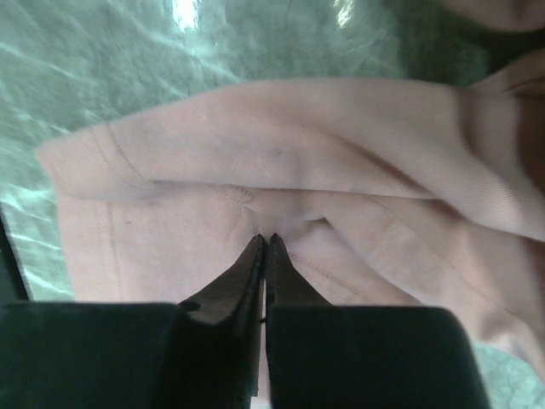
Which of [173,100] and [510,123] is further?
[173,100]

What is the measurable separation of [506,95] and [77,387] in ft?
0.465

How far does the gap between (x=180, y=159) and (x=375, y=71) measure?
0.086 meters

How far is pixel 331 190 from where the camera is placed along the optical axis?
4.86 inches

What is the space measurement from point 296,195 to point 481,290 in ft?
0.255

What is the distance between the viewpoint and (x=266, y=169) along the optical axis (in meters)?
0.121

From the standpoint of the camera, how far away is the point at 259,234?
145mm

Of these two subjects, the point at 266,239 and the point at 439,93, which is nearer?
the point at 439,93

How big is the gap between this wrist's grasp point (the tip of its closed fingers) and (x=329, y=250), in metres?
0.029

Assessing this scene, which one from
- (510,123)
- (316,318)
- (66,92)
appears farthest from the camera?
(66,92)

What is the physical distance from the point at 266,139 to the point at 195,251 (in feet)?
0.245

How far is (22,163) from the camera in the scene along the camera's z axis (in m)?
0.150

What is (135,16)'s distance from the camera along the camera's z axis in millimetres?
128

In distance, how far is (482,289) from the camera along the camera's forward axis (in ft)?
0.404

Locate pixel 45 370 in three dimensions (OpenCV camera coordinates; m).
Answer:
(-0.021, 0.015, 0.030)

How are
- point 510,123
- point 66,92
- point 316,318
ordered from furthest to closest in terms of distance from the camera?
point 66,92
point 510,123
point 316,318

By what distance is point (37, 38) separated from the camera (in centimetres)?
13.1

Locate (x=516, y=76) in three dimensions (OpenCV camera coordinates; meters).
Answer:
(0.084, -0.044, 0.116)

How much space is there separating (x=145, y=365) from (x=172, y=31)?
13.3cm

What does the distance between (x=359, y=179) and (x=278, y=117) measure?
36 millimetres

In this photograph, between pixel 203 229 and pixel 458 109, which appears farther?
pixel 203 229

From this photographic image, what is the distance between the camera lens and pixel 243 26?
0.130 m

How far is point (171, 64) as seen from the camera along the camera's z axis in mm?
135

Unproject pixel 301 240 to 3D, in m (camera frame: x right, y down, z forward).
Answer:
(0.010, 0.017, 0.153)

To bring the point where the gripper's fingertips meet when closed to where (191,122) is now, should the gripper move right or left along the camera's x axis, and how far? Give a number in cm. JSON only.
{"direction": "left", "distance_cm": 2.7}

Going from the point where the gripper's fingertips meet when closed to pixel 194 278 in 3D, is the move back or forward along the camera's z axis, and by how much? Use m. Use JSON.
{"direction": "forward", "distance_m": 0.021}

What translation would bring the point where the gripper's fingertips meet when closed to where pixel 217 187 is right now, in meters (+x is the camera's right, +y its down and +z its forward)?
(-0.022, -0.025, 0.000)
